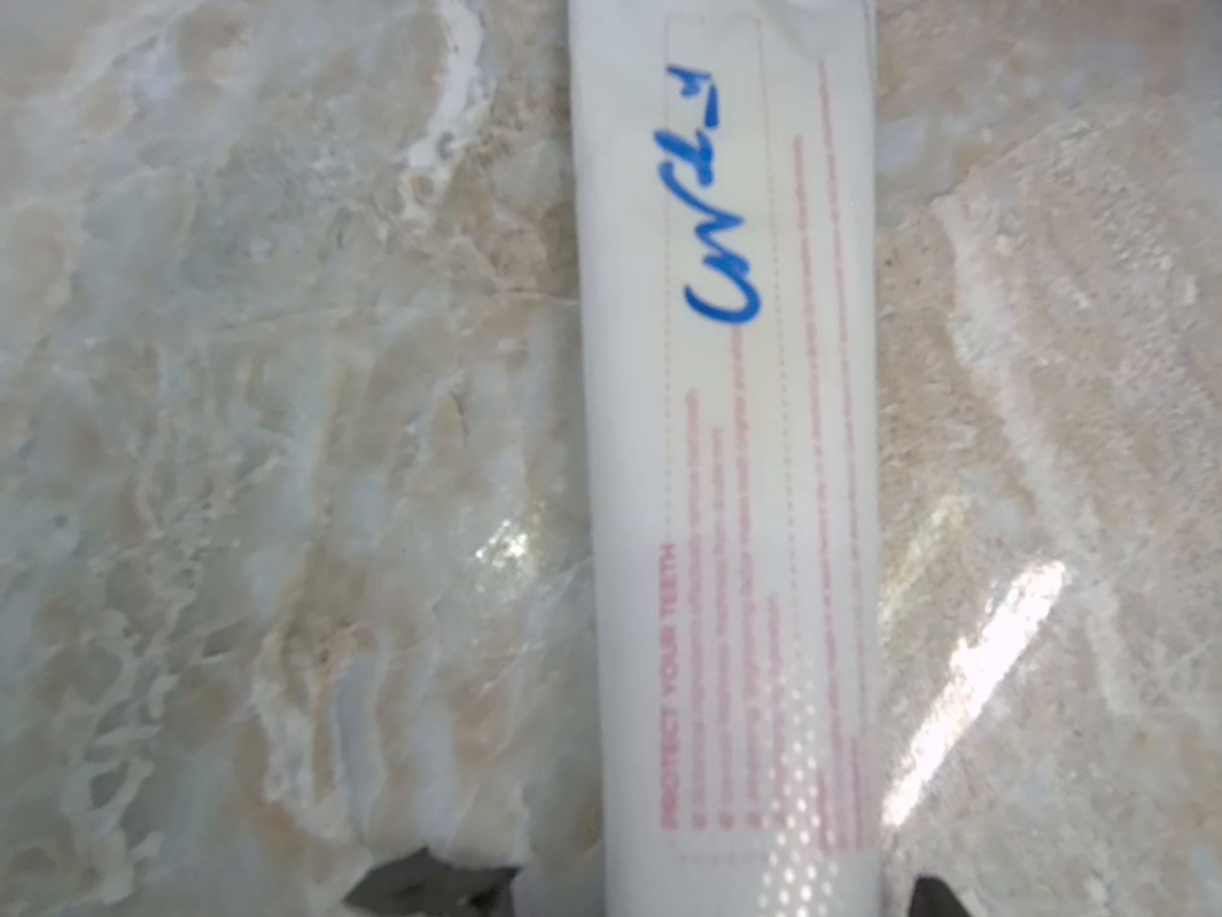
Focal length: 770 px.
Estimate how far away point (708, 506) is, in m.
0.096
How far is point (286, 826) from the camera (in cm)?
9.7
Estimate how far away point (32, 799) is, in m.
0.095
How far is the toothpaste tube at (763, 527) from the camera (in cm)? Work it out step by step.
Physical size: about 3.7 cm
Opposite edges: (592, 530), (878, 526)
Size in the image = sqrt((878 - 592)^2 + (530 - 526)^2) = 286 px
Depth = focal length * physical size / size in the image = 770 * 3.7 / 286 = 10.0 cm
